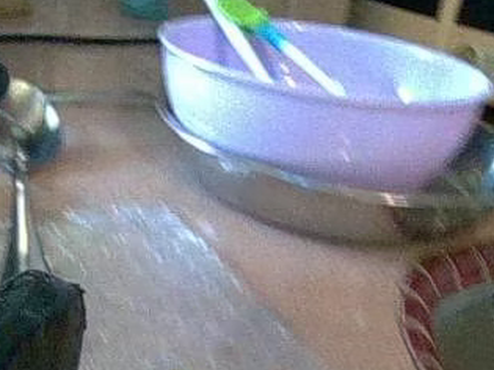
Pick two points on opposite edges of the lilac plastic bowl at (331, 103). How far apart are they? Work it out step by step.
Actual span ≈ 12.8 cm
Opposite edges: (164, 70), (471, 131)
Apparent span = sqrt((471 - 164)^2 + (131 - 70)^2) = 313 px
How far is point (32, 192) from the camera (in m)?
0.27
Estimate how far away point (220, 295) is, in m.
0.21
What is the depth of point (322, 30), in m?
0.34
